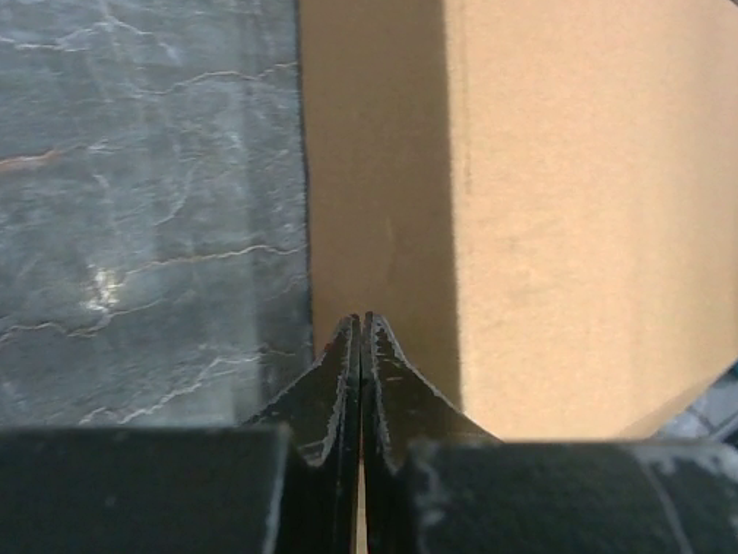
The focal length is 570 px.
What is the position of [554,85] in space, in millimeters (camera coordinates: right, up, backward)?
(55, 57, -167)

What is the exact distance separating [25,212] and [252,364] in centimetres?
7.3

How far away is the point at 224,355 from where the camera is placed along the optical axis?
0.538ft

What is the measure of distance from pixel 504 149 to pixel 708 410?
412 millimetres

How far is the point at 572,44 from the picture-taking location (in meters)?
0.173

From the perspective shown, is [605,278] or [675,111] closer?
[605,278]

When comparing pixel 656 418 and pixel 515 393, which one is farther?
pixel 656 418

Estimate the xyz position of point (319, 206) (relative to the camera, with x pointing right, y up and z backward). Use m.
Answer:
(-0.015, 0.022, -0.177)

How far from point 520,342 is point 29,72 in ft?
0.458

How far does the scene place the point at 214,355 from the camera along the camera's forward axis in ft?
0.531

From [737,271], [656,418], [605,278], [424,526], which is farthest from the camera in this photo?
[737,271]

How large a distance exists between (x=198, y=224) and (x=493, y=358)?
88mm

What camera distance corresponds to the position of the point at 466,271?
0.142 meters

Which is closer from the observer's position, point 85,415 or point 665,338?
point 85,415

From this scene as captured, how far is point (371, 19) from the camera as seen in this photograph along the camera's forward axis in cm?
15.2

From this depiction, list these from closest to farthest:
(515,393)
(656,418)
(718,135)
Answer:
(515,393) < (656,418) < (718,135)

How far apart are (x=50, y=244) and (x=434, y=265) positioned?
3.61 inches

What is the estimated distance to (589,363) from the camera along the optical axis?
0.614ft

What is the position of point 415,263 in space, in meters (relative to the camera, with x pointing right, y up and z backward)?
(0.012, 0.003, -0.149)

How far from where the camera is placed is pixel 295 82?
0.178m

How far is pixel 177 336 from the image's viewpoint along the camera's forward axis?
155 mm

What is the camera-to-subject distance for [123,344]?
5.70 inches

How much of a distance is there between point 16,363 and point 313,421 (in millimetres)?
85
